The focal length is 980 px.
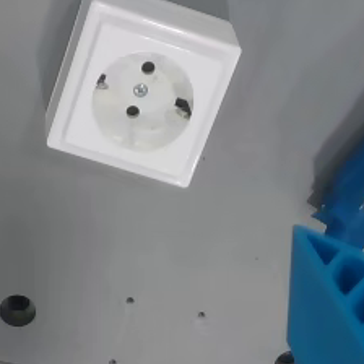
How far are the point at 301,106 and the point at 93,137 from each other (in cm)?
10.4

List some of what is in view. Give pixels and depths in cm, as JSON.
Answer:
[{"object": "white socket", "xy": [142, 81], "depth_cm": 40.1}]

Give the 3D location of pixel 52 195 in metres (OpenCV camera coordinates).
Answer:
(-0.059, 0.006, 0.451)

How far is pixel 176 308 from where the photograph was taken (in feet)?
1.57

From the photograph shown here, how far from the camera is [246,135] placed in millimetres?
449

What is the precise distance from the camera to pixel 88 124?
1.274ft

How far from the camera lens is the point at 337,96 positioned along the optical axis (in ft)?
1.46

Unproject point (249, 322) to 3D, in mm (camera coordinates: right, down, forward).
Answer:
(33, 69, 484)

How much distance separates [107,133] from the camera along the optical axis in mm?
393

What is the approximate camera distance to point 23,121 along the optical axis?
43.7cm

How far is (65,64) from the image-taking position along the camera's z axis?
40.2cm

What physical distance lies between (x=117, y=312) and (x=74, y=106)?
0.429 ft

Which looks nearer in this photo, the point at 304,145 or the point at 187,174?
the point at 187,174

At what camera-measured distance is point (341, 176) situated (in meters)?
0.44

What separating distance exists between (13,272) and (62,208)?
0.04 metres

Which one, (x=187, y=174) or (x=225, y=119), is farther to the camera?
(x=225, y=119)
